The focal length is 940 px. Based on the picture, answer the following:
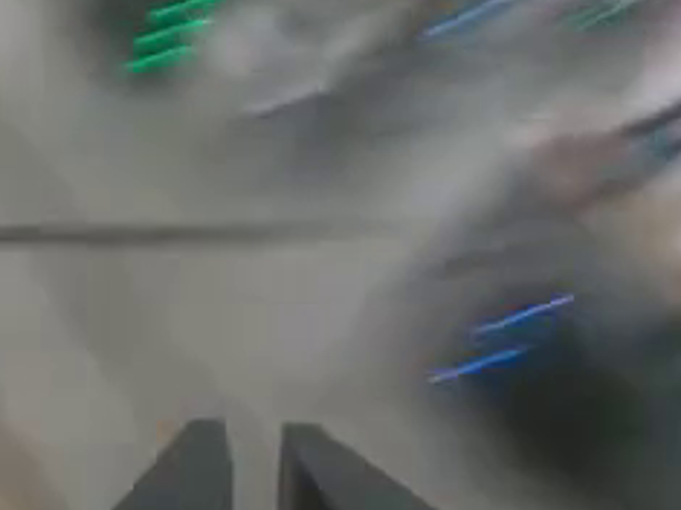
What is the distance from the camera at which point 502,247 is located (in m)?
3.36

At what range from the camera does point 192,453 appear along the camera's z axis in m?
0.09

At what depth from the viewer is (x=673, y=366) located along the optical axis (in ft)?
10.68

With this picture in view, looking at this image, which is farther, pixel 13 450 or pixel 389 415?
pixel 389 415

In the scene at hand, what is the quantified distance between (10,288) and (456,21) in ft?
7.26

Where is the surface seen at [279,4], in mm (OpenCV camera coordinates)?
(-263, -1020, 3912)

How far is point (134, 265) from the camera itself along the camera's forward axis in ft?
10.14

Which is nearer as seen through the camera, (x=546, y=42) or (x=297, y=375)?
(x=297, y=375)

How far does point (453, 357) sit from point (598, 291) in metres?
0.52

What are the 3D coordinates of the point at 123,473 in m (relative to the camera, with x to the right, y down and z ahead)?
(-0.546, 0.549, 2.285)

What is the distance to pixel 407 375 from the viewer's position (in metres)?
3.30

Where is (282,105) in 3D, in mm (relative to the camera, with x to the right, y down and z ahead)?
(-249, -602, 3866)

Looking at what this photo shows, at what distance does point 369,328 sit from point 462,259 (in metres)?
0.40

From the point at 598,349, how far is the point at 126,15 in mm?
2246

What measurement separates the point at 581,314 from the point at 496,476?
607 millimetres

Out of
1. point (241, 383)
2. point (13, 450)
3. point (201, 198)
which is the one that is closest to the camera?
point (13, 450)

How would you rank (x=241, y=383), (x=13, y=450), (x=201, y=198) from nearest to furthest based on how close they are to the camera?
1. (x=13, y=450)
2. (x=241, y=383)
3. (x=201, y=198)

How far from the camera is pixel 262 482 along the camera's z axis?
2736mm

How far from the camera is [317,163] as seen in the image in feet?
12.54

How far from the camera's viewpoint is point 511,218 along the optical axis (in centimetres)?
338.1

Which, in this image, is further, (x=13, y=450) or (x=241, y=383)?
(x=241, y=383)

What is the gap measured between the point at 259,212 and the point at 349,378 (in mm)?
765

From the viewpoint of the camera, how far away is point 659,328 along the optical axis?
3270 millimetres
